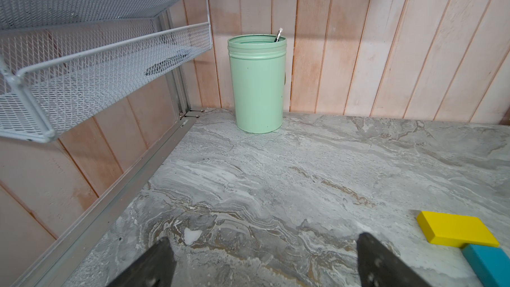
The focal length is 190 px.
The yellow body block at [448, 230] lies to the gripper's right.
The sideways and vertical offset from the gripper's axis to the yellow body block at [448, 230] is 20.4 cm right and 9.4 cm down.
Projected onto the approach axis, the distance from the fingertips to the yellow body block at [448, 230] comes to 7.9 cm.
